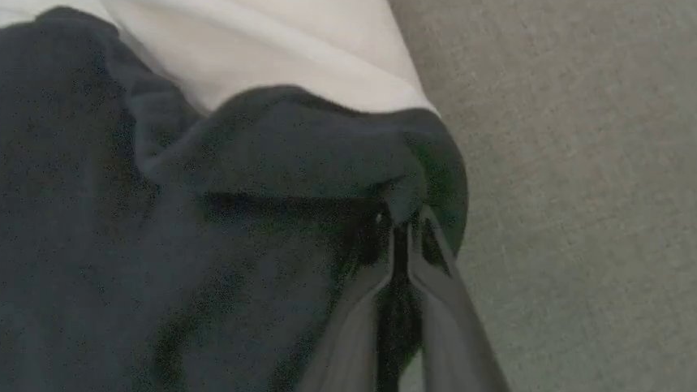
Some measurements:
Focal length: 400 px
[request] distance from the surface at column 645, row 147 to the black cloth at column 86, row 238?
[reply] roughly 20 centimetres
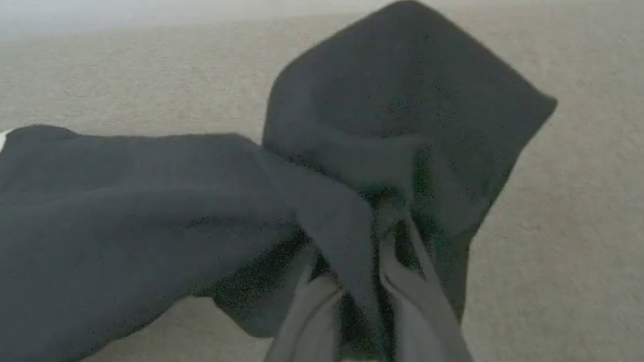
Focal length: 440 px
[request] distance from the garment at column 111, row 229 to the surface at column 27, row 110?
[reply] roughly 24 centimetres
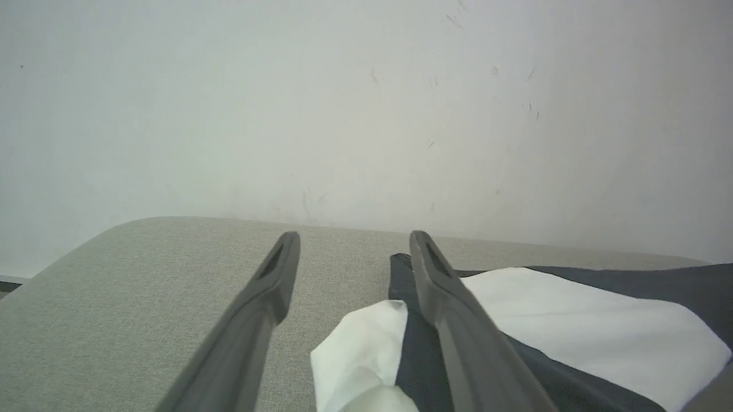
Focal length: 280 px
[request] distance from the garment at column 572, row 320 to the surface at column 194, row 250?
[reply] roughly 43 centimetres
